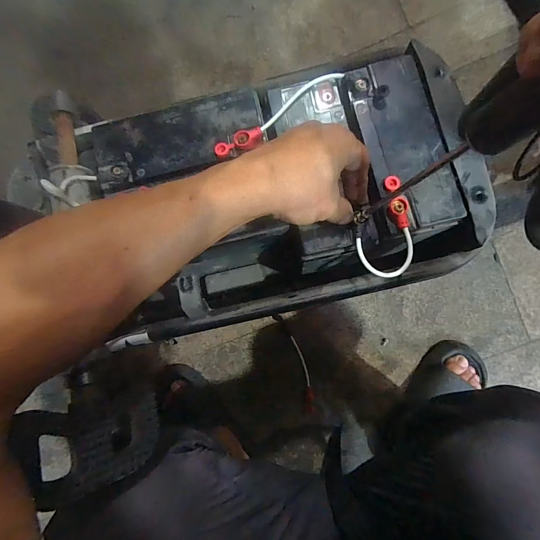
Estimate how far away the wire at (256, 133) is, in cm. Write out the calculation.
Opposite edges: (218, 157), (342, 73)
Actual size: about 14.7 cm
Size in the image = sqrt((342 - 218)^2 + (157 - 73)^2) = 150 px
Focal length: about 330 px
Depth = focal length * actual size / size in the image = 330 * 14.7 / 150 = 32.3 cm
